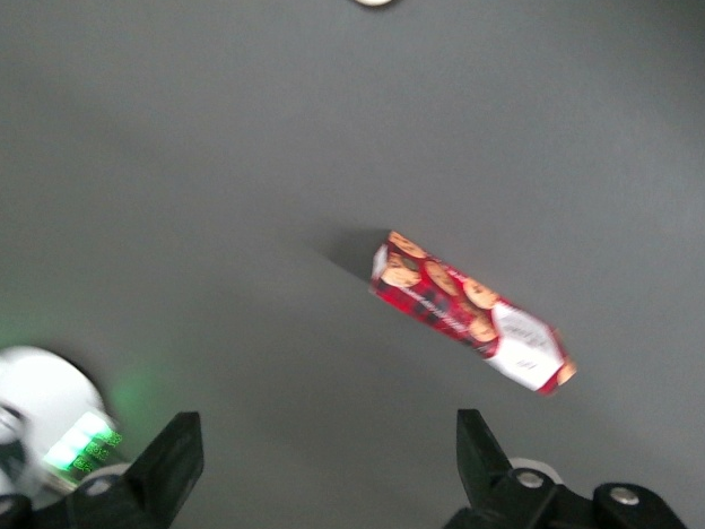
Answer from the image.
The real-world distance between pixel x=375, y=38 and pixel x=489, y=210 is approximately 8.5 inches.
The real-world distance between pixel x=199, y=38 and pixel x=364, y=123 is approximately 7.5 inches.
The real-world distance between pixel x=270, y=320 and pixel x=107, y=308 is approximately 8.3 inches.
From the viewpoint of this photo, pixel x=107, y=308 is 22.0 inches away.
Pixel x=364, y=123 is at a depth of 18.5 inches.
In this image, the depth of pixel x=489, y=210 is roughly 19.2 inches.
The camera sees pixel x=270, y=320 at a depth of 21.6 inches.
